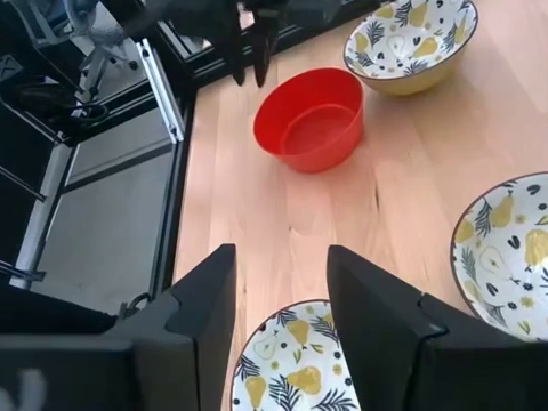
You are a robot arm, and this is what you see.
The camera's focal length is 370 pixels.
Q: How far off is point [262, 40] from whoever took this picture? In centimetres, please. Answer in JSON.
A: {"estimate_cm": 34.1}
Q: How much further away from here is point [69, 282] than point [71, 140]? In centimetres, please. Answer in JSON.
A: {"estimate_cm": 130.7}
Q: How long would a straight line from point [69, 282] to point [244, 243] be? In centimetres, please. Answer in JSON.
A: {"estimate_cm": 205.3}
